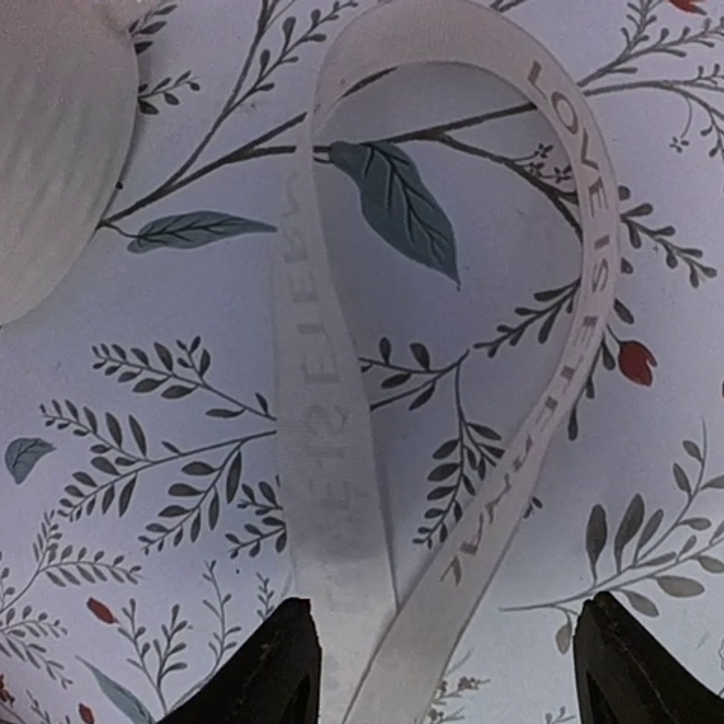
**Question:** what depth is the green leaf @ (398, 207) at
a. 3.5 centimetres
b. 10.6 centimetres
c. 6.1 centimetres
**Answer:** b.

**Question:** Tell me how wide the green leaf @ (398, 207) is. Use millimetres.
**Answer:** 14 millimetres

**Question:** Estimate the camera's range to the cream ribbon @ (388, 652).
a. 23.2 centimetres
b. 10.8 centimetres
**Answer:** b.

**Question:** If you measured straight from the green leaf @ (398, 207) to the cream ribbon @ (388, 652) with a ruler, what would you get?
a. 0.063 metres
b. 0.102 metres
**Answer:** b.

